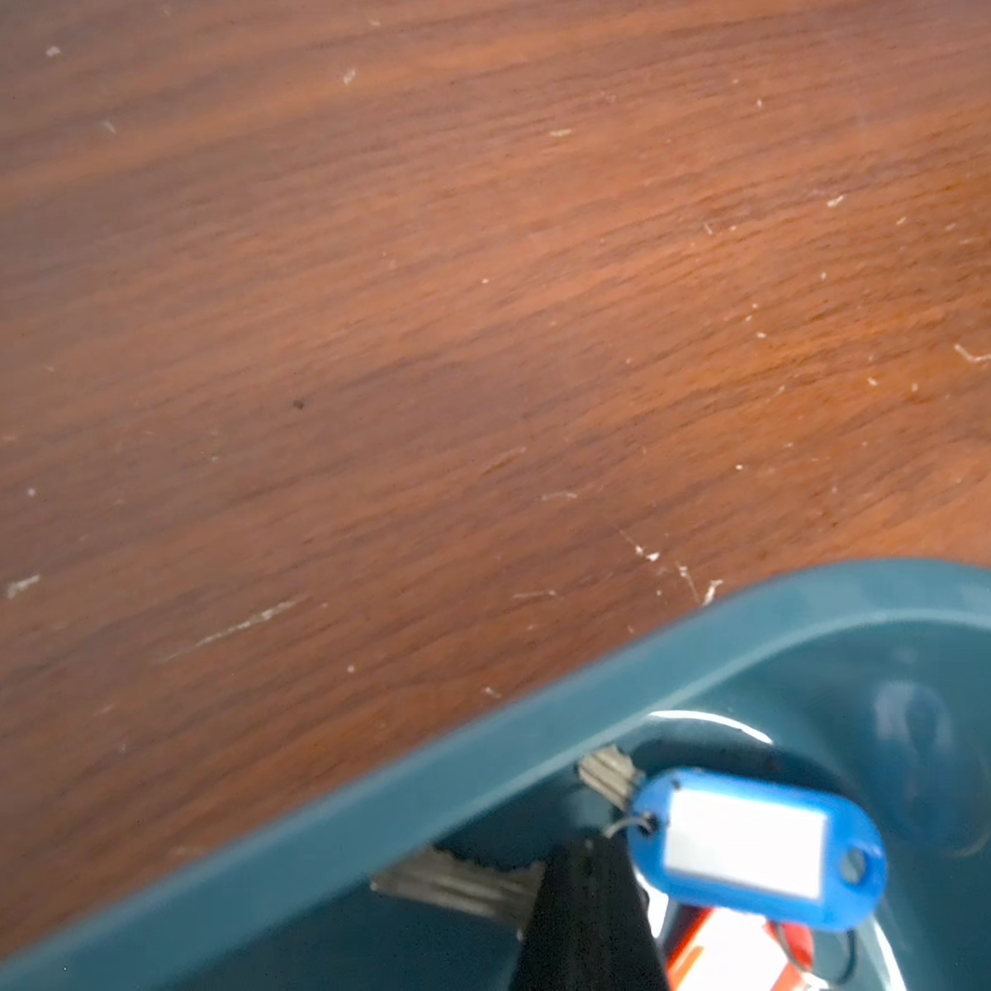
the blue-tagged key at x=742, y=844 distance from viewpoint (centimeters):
9
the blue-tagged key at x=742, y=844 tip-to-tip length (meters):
0.04
